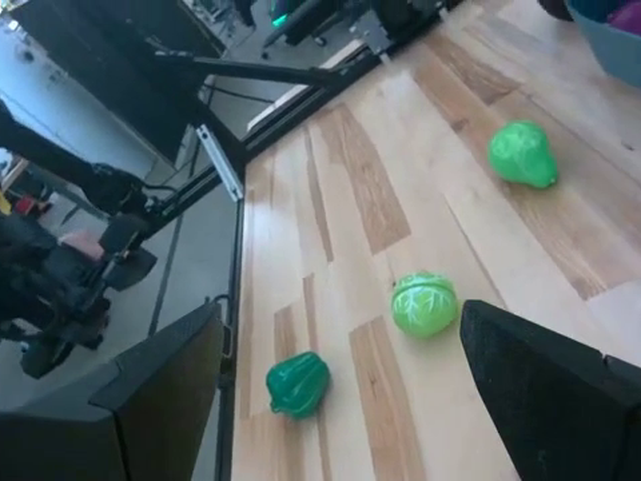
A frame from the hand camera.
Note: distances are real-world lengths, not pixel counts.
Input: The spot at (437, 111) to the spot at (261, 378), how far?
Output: Roughly 14.6 inches in a straight line.
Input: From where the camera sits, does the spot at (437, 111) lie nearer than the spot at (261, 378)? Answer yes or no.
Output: No
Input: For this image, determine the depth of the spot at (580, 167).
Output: I'd say 14.1 inches.
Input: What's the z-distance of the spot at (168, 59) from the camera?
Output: Its depth is about 26.7 inches.
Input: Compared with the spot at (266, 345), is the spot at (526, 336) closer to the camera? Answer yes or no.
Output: Yes
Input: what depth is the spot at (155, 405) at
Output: Looks like 2.7 inches.
